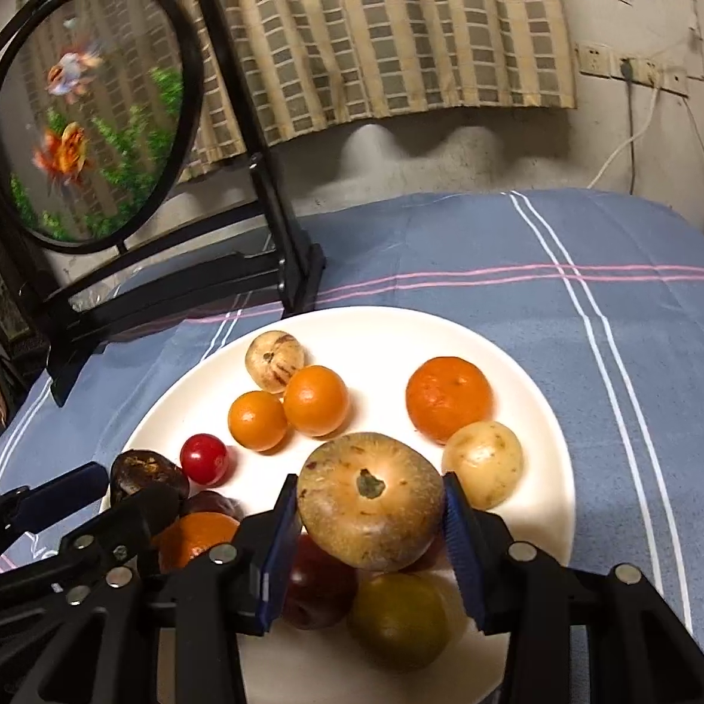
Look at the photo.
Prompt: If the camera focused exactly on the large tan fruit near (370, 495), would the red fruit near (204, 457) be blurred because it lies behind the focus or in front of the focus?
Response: behind the focus

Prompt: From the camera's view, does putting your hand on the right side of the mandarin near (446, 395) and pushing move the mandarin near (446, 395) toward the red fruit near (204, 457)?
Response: yes

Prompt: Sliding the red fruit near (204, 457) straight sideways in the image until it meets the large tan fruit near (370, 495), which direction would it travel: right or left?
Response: right

